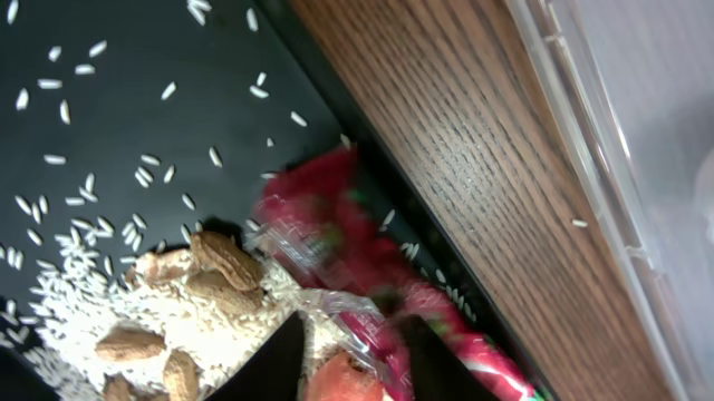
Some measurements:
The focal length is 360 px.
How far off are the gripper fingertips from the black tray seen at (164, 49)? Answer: Approximately 0.106 metres.
